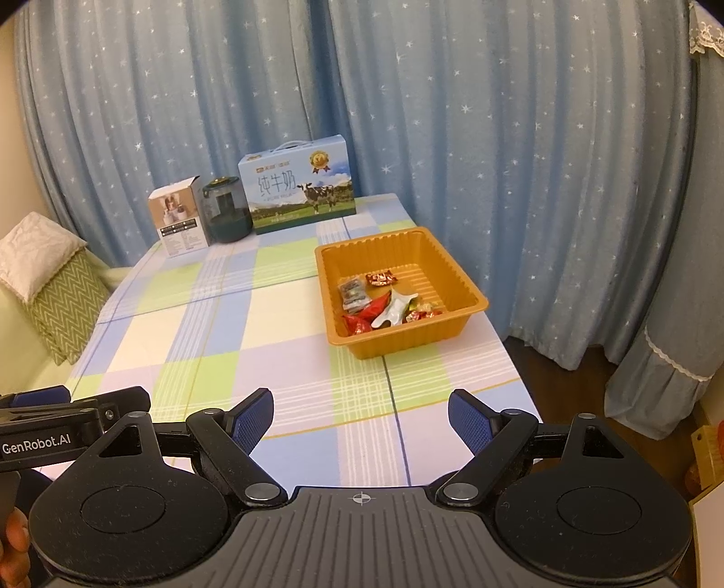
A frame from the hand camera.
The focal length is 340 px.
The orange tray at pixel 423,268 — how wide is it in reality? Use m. 0.219
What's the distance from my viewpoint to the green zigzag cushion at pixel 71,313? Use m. 1.070
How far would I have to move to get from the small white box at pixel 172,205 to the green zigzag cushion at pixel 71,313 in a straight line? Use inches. 33.0
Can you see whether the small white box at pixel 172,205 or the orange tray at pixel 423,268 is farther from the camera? small white box
